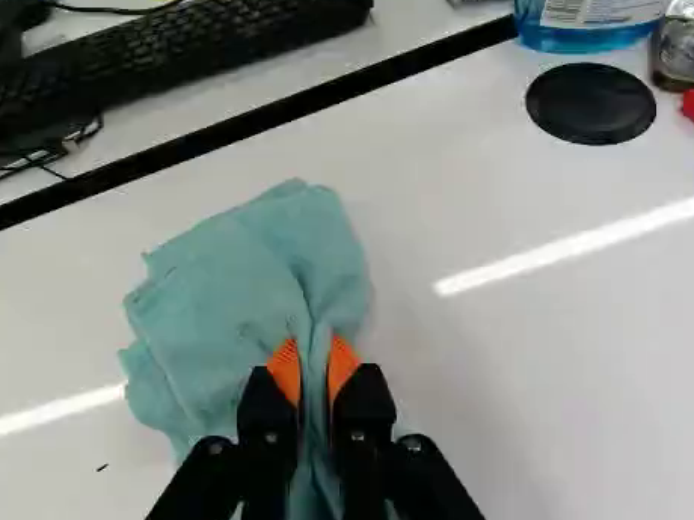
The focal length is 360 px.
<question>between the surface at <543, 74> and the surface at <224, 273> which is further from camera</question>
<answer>surface at <543, 74></answer>
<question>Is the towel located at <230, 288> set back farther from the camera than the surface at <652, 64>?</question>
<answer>Nope.</answer>
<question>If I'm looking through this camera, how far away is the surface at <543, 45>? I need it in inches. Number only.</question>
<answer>13.3</answer>
